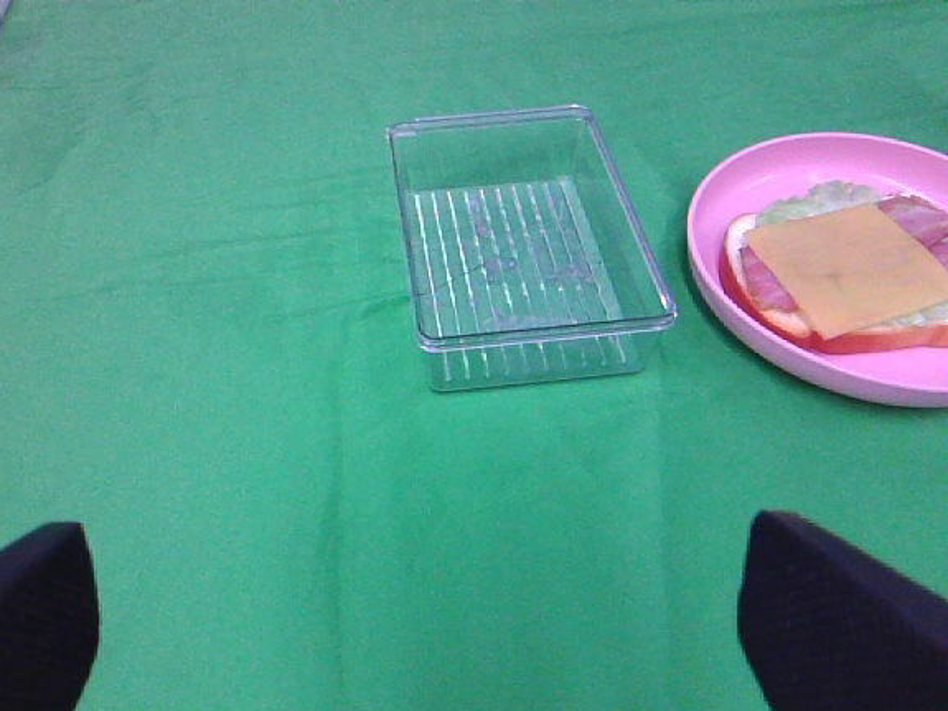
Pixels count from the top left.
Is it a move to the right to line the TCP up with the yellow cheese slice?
Yes
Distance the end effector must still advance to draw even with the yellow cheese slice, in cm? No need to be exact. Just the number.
34
